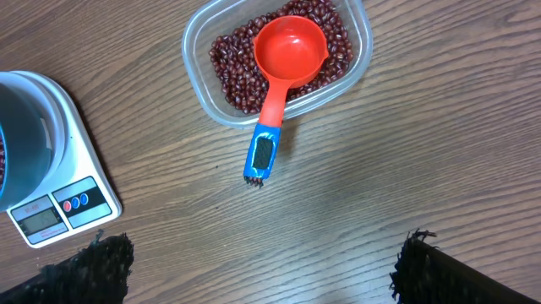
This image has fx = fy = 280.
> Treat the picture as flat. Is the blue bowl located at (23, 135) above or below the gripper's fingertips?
above
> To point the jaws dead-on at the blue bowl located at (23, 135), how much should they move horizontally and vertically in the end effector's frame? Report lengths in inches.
left: 9.7 inches, then down: 1.1 inches
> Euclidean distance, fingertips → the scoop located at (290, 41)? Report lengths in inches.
8.8 inches
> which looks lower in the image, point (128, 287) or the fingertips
point (128, 287)
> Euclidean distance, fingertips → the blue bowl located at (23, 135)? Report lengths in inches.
12.1 inches
